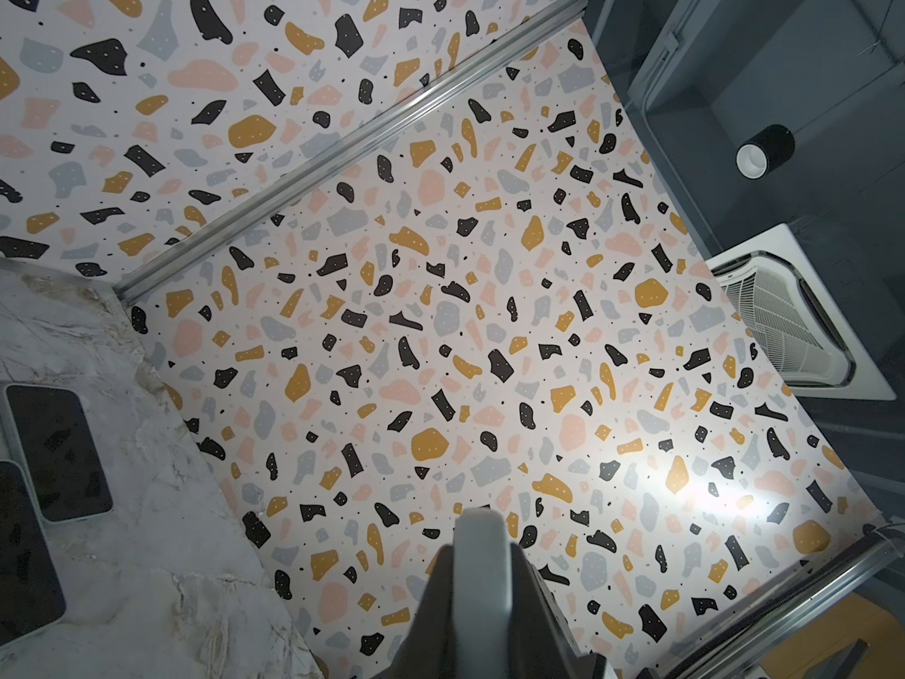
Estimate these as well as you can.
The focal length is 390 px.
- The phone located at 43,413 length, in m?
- approximately 0.149 metres
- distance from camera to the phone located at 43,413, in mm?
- approximately 425 millimetres
